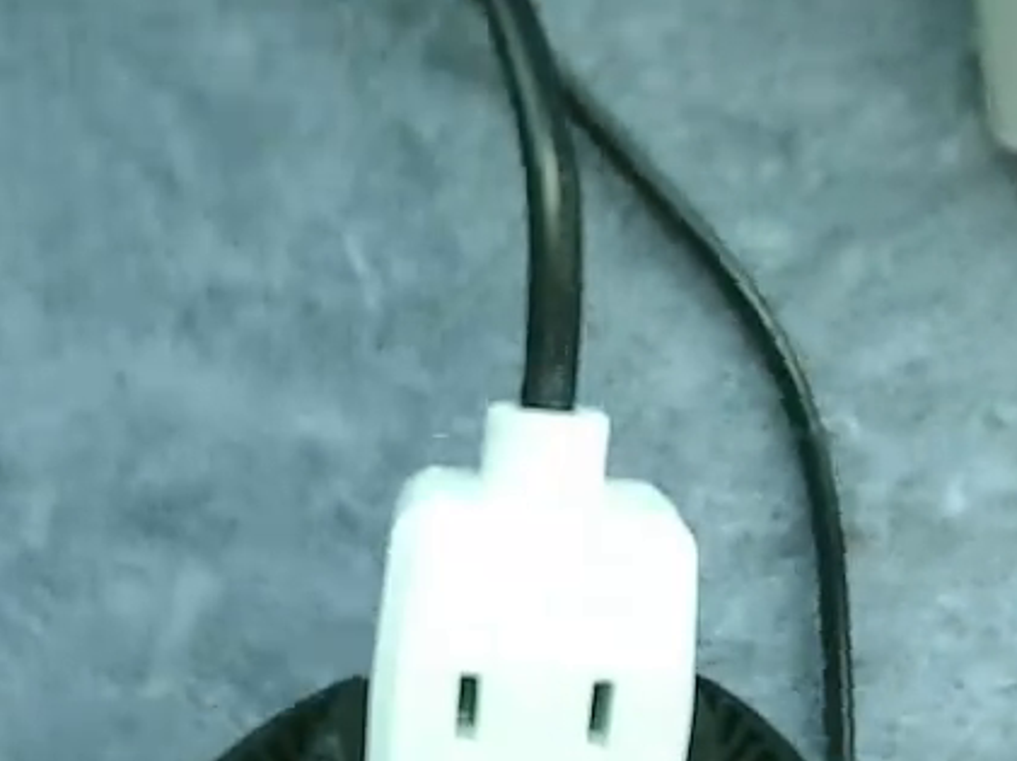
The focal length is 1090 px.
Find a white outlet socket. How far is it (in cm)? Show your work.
Position in the image: (525, 735)
Edge pixels: (370, 688), (691, 711)
Size in the image = √((691 - 370)² + (711 - 688)²) = 322 px
Real size ≈ 3.2 cm
Distance from the camera = focal length · real size / size in the image = 1090 · 3.2 / 322 = 10.8 cm
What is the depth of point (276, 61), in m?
0.13
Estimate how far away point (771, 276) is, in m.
0.13
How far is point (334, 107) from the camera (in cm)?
12.8
